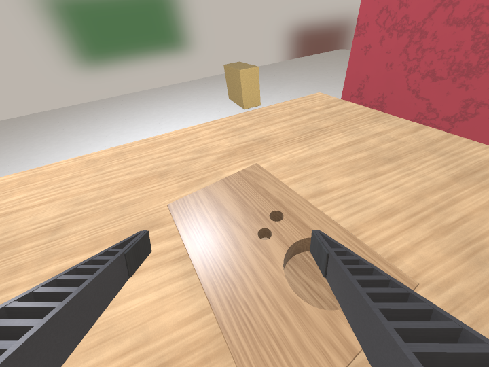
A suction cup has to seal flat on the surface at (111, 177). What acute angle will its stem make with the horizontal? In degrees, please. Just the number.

90

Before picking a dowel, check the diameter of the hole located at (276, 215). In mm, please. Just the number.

13

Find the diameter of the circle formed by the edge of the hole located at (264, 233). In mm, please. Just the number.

12

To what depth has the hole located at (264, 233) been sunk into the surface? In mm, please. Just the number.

14

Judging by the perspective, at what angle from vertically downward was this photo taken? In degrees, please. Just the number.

50

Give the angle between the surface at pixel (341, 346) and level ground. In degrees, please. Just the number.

0

